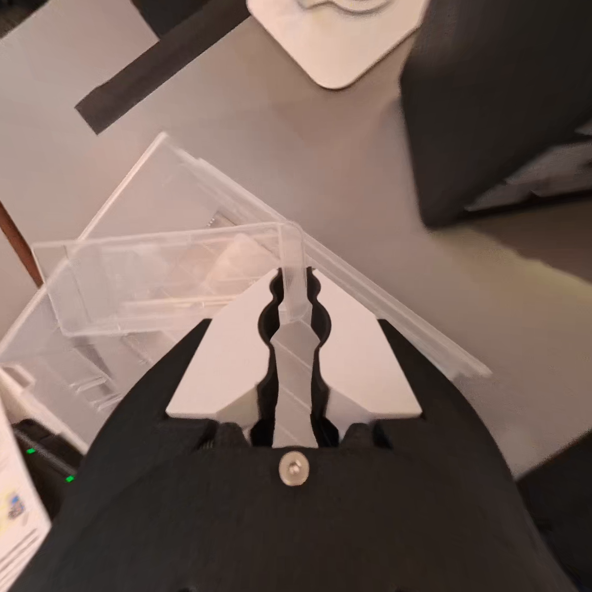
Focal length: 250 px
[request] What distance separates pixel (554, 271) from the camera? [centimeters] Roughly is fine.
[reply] Roughly 25 cm
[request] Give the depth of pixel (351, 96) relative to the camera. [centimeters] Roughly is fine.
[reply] Roughly 28 cm
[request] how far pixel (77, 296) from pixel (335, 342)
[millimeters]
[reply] Roughly 196 mm
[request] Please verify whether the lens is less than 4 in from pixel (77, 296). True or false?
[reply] False
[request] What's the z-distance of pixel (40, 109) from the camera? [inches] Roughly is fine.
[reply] Roughly 12 in
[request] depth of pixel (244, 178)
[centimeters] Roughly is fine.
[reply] Roughly 28 cm
